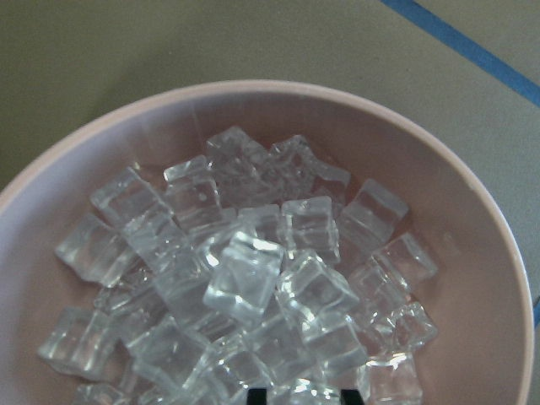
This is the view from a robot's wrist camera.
In camera coordinates, the surface at (56, 307) has a depth of 168 mm.
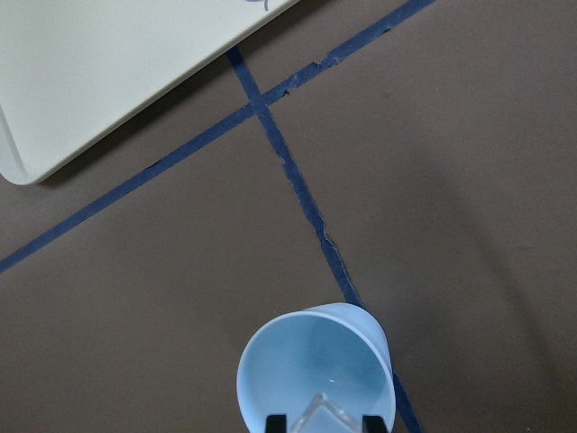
In camera coordinates, the surface at (224, 103) has a depth of 305 mm.
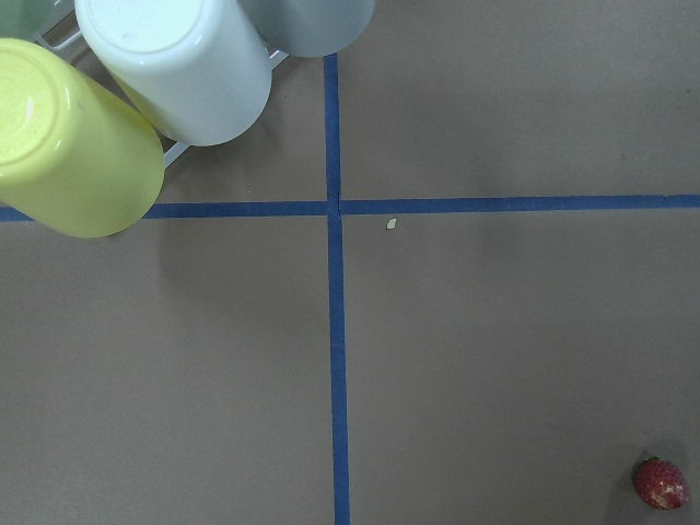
In camera coordinates, the surface at (698, 41) has a depth of 367 mm.
